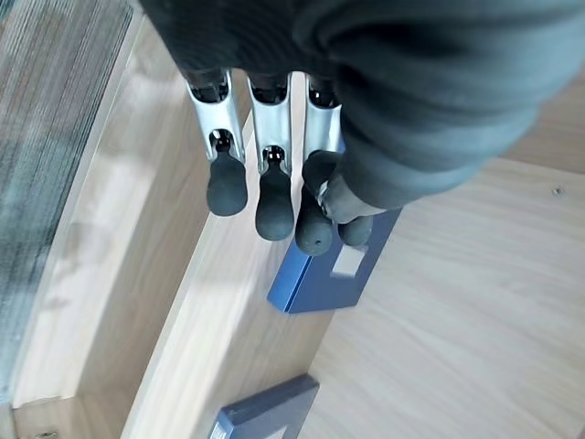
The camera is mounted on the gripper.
<question>Can you tell how far point x=62, y=229 is from the camera? Use centimetres.</question>
<answer>54.2 centimeters</answer>
<question>What's the range from the camera to point x=544, y=406? Use centimetres.</question>
<answer>38.2 centimeters</answer>
<question>please estimate depth for point x=11, y=77
Use centimetres.</question>
<answer>43.5 centimeters</answer>
<question>depth from camera for point x=347, y=144
Use centimetres.</question>
<answer>7.9 centimeters</answer>
<question>camera to point x=326, y=404 distance pls
Use centimetres.</question>
<answer>56.0 centimeters</answer>
<question>Which is further off, point x=411, y=306 or point x=379, y=63?</question>
<answer>Point x=411, y=306</answer>
